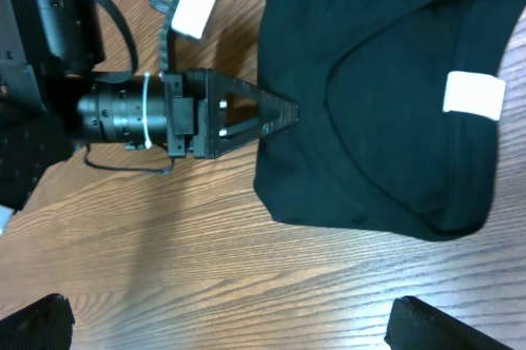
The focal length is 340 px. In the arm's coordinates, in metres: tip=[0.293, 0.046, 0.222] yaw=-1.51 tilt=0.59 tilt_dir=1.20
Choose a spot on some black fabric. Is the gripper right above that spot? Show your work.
Black fabric: at (382, 163)
Where the gripper would land: (371, 187)
Error right in the picture ≈ 0.006 m
Error up in the picture ≈ 0.020 m
Picture right, in the arm's axes = (cos(yaw), sin(yaw)) = (cos(-1.51), sin(-1.51)) = (0.061, -0.998)
Picture up, in the arm's axes = (-sin(yaw), cos(yaw)) = (0.998, 0.061)
Move = error right × picture right + error up × picture up = 0.006 × (0.061, -0.998) + 0.020 × (0.998, 0.061) = (0.020, -0.005) m
New position = tip + move = (0.293, 0.046) + (0.020, -0.005) = (0.313, 0.041) m
Length of the move = √(0.020² + (-0.005)²) = 0.021 m
Lined up (within 0.02 m)? 0.021 ≥ 0.02, so no
